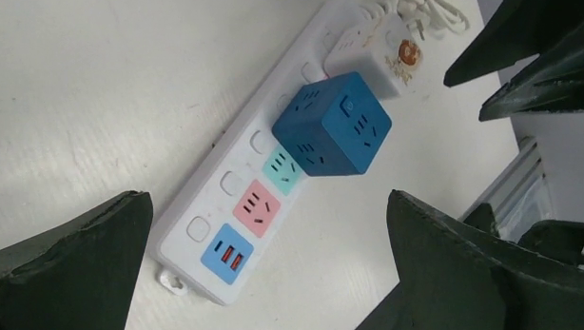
Prompt: Measure how far the point at 170,77 and the point at 507,194 are from each other. [cm]
Response: 55.4

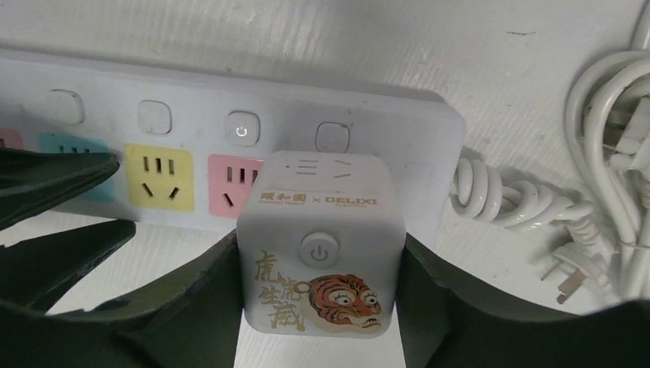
Prompt: Measure how far the plug near 319,239 and the point at 517,238 are from each other. [cm]
Response: 15.4

